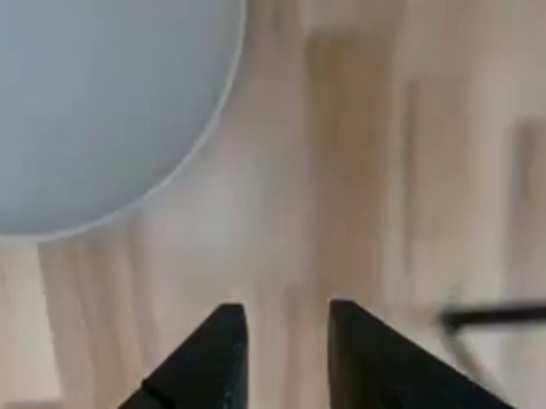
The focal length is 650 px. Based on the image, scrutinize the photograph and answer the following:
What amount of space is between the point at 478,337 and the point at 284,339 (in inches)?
3.80

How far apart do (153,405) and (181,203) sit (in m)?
0.243

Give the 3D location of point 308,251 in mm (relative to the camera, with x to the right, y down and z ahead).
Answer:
(16, 23, 315)

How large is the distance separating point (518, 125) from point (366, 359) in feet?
0.810

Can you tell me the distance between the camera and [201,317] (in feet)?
1.057

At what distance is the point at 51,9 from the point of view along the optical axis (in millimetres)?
277

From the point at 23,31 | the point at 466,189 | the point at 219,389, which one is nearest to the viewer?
the point at 219,389

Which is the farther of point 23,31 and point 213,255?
point 213,255

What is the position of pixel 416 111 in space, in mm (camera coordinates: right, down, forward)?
(64, -42, 300)

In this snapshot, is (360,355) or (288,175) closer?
(360,355)

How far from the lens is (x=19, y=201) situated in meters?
0.288

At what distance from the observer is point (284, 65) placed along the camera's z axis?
292mm

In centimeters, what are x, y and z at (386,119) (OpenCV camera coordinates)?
(5.1, -3.8, 30.0)

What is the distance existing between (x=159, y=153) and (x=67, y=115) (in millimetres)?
49

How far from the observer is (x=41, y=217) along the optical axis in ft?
0.930

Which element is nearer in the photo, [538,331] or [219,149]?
[219,149]

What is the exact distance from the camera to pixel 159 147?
281 millimetres

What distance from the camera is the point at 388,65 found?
29.4 cm

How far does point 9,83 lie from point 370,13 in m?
0.162

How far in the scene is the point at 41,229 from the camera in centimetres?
28.0

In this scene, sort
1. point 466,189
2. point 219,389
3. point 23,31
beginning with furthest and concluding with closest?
point 466,189 > point 23,31 > point 219,389

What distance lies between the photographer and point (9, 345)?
12.70 inches

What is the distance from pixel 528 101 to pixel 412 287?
101mm
